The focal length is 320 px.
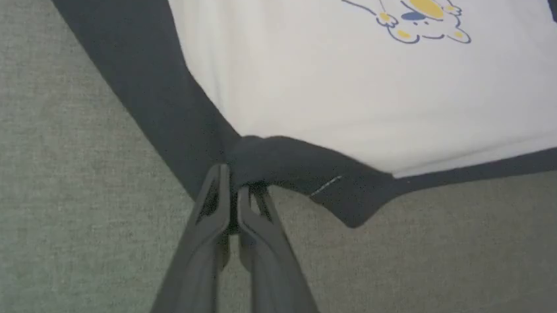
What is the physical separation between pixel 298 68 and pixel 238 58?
0.033 metres

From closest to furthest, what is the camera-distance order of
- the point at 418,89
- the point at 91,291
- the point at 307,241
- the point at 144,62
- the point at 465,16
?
the point at 91,291, the point at 144,62, the point at 307,241, the point at 418,89, the point at 465,16

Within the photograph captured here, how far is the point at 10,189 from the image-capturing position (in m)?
0.114

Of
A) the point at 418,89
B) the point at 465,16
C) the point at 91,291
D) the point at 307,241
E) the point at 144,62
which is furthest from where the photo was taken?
the point at 465,16

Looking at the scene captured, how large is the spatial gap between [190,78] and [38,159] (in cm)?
7.0

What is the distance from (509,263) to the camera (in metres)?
0.207

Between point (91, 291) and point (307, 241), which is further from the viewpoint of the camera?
point (307, 241)

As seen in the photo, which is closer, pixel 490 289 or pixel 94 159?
pixel 94 159

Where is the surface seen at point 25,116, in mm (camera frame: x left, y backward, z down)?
(105, -122, -16)

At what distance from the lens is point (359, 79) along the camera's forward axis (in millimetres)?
182

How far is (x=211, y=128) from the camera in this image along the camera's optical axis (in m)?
0.138

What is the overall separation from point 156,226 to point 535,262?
0.740 ft

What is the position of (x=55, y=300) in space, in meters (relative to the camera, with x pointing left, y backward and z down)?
(0.080, -0.112, 0.052)

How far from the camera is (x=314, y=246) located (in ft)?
0.538

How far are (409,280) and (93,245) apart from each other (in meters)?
0.152

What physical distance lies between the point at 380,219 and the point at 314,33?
0.107 metres

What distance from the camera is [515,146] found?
211 mm

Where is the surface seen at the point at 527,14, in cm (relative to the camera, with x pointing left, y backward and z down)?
(-20.1, -26.7, -11.5)

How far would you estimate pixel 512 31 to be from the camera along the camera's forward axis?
0.251 m

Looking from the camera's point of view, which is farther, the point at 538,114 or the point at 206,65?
the point at 538,114

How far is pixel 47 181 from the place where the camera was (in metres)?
0.120

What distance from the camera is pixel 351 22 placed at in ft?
0.634
